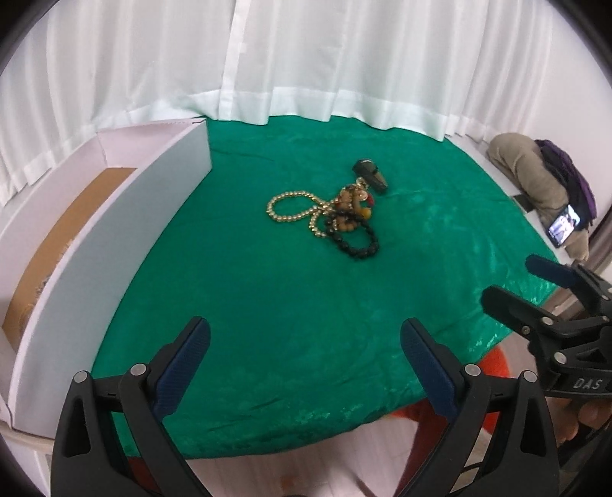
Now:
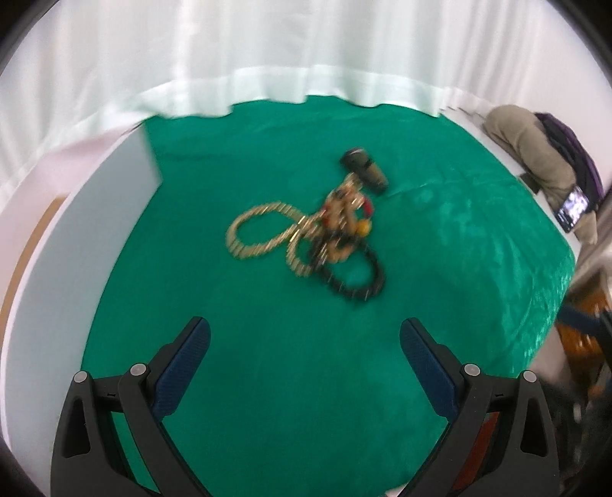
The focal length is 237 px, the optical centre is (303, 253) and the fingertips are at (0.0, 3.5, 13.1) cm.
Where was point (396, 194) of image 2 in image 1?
[394, 195]
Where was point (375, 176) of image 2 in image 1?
[379, 180]
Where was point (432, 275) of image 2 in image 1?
[415, 250]
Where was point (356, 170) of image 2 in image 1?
[364, 175]
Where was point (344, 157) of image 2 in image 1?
[356, 164]
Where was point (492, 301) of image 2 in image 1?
[465, 276]
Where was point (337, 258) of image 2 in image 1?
[345, 229]
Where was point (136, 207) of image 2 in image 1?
[190, 185]
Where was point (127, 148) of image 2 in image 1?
[195, 134]
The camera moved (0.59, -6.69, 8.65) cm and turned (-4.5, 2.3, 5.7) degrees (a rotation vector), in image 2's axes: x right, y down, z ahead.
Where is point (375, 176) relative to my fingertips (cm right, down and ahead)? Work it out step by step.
Match in image 1: (379, 180)
Lens distortion: too large to triangulate
Depth ≈ 28.4 cm
Right of the camera ≈ 9.3 cm
Down from the camera ≈ -9.9 cm
From the fingertips = (right, down, depth) − fingertips = (9.3, -9.9, 28.4) − (0.0, 3.5, 13.1) = (9.3, -13.4, 15.3) cm
Is that point where the fingertips would close? no
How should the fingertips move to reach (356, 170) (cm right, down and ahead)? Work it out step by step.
Match in image 1: (364, 175)
Lens distortion: too large to triangulate
Depth ≈ 28.5 cm
Right of the camera ≈ 6.8 cm
Down from the camera ≈ -10.7 cm
From the fingertips = (right, down, depth) − fingertips = (6.8, -10.7, 28.5) − (0.0, 3.5, 13.1) = (6.8, -14.2, 15.4) cm
Is that point where the fingertips would close? no
